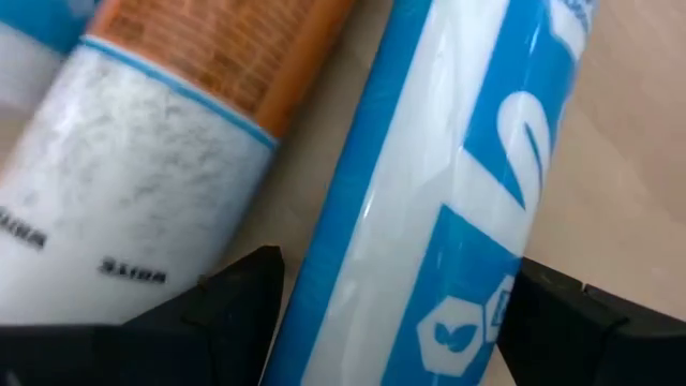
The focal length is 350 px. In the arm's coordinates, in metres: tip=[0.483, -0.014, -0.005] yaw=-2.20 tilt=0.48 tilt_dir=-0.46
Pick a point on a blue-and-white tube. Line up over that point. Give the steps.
Blue-and-white tube: at (393, 320)
Spot straight below the gripper: (378, 254)
Error right in the image ≈ 0.001 m
Error up in the image ≈ -0.009 m
Image right, in the arm's axes = (cos(yaw), sin(yaw)) = (cos(-2.20), sin(-2.20)) = (-0.589, -0.808)
Image up, in the arm's axes = (-sin(yaw), cos(yaw)) = (0.808, -0.589)
Move = error right · image right + error up · image up = 0.001 · (-0.589, -0.808) + (-0.009) · (0.808, -0.589) = (-0.008, 0.004) m
New position = tip + move = (0.483, -0.014) + (-0.008, 0.004) = (0.475, -0.010) m
Distance to move = √((-0.008)² + 0.004²) = 0.009 m
Already lined up (within 0.02 m)? 0.009 < 0.02, so yes
